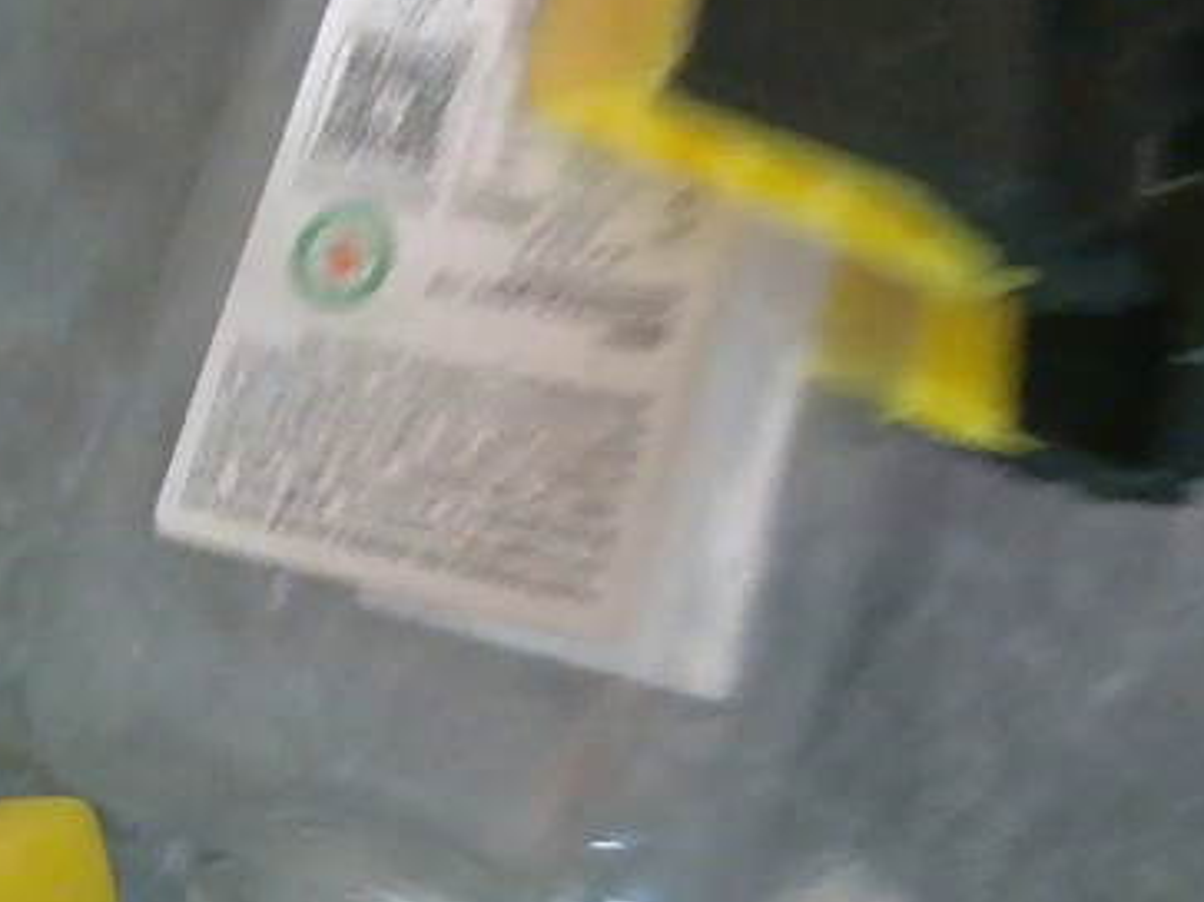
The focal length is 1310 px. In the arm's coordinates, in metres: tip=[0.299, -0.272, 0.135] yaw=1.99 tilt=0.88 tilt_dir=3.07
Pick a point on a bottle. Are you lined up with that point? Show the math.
Bottle: pixel (459, 585)
Going straight down, the gripper lands at: (360, 789)
Gap right in the image ~ -0.005 m (as if seen from straight overhead; perspective puts the point's pixel right of the landing spot)
Gap up in the image ~ 0.023 m
Image right, in the arm's axes = (cos(yaw), sin(yaw)) = (cos(1.99), sin(1.99)) = (-0.407, 0.913)
Image up, in the arm's axes = (-sin(yaw), cos(yaw)) = (-0.913, -0.407)
Move = gap right * image right + gap up * image up = -0.005 * (-0.407, 0.913) + 0.023 * (-0.913, -0.407) = (-0.019, -0.014) m
New position = tip + move = (0.299, -0.272) + (-0.019, -0.014) = (0.280, -0.286) m
Length of the move = sqrt((-0.019)**2 + (-0.014)**2) = 0.024 m
Lined up (within 0.02 m)? 0.024 >= 0.02, so no
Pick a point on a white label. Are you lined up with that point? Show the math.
White label: pixel (459, 343)
Going straight down, the gripper lands at: (360, 789)
Gap right in the image ~ -0.007 m (as if seen from straight overhead; perspective puts the point's pixel right of the landing spot)
Gap up in the image ~ 0.050 m
Image right, in the arm's axes = (cos(yaw), sin(yaw)) = (cos(1.99), sin(1.99)) = (-0.407, 0.913)
Image up, in the arm's axes = (-sin(yaw), cos(yaw)) = (-0.913, -0.407)
Move = gap right * image right + gap up * image up = -0.007 * (-0.407, 0.913) + 0.050 * (-0.913, -0.407) = (-0.043, -0.027) m
New position = tip + move = (0.299, -0.272) + (-0.043, -0.027) = (0.256, -0.299) m
Length of the move = sqrt((-0.043)**2 + (-0.027)**2) = 0.051 m
Lined up (within 0.02 m)? 0.051 >= 0.02, so no
